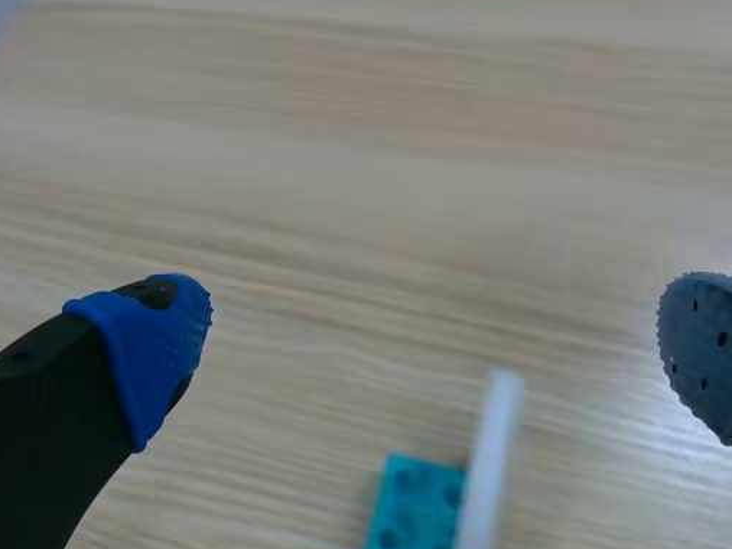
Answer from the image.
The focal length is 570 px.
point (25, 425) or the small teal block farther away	the small teal block
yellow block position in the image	no yellow block in view
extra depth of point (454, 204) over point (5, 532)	17.1 cm
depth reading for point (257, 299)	23.5 cm
